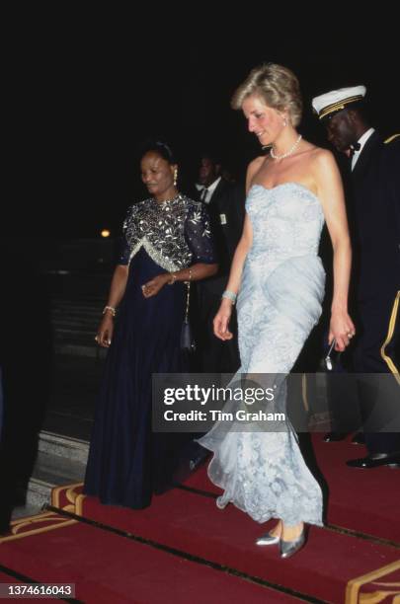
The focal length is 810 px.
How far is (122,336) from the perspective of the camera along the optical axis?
3598 millimetres

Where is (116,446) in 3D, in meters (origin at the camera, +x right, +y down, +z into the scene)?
(-0.36, 0.62, 3.49)

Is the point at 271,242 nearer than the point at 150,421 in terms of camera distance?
Yes

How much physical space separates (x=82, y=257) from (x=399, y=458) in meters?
14.2

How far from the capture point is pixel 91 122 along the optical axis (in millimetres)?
17359

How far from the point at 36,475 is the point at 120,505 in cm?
108

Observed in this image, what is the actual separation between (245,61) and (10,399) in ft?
30.5

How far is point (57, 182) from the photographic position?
19281 millimetres

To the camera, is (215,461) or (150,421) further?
(150,421)

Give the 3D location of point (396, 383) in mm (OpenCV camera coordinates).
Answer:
(861, 357, 3562)

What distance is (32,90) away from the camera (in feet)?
53.5

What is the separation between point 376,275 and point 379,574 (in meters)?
1.43

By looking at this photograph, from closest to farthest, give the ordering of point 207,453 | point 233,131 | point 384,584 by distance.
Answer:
point 384,584
point 207,453
point 233,131

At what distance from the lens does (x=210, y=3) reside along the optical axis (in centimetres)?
1327

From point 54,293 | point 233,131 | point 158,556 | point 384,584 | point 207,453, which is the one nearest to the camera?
point 384,584

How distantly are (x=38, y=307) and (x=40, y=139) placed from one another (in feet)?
27.0

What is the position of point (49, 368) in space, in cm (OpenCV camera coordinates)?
(-142, 63, 769)

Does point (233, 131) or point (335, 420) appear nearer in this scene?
point (335, 420)

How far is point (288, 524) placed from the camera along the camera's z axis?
277 cm

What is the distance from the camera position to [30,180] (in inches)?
749

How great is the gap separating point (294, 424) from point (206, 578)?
1.71 metres

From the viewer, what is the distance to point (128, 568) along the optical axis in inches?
118

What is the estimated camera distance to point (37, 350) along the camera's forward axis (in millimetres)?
8367
